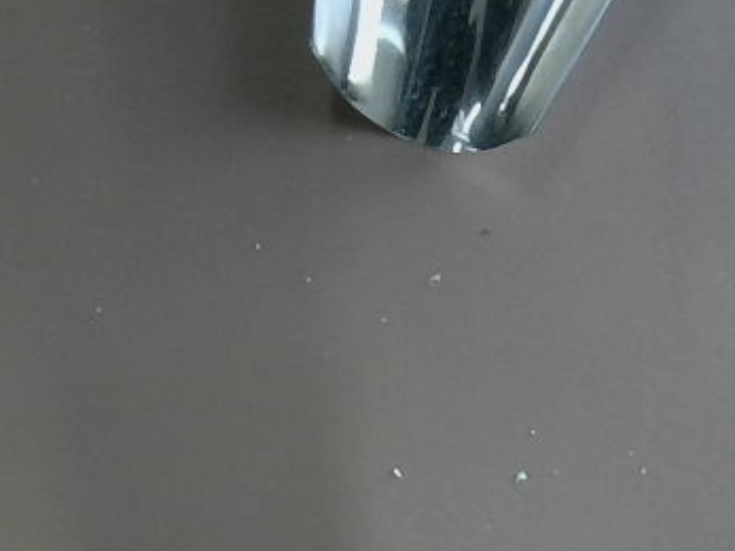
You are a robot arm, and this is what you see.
Q: Is the camera more than 9.6 in away from pixel (297, 162)? Return a boolean.
A: True
Q: Estimate, in the real 3D scene, the distance from pixel (460, 526) to pixel (511, 295). I need it in inches. Tell me briefly.
A: ~3.0 in
Q: Estimate, in the real 3D scene, the distance from pixel (195, 225) to pixel (382, 249). I need it in inches. Tell me briefly.
A: Roughly 2.3 in in a straight line.
Q: I'm wondering how far pixel (568, 537) is from pixel (441, 155). I need it in inches. Tell me briefly.
A: The distance is about 4.9 in.
Q: depth of pixel (568, 537)
I need it in inches. Tell me briefly.
A: Pixel (568, 537) sits about 11.8 in away.
Q: How far away from the viewer does pixel (460, 526) sit? I need it in inches. Tell me briefly.
A: 12.0 in, roughly.
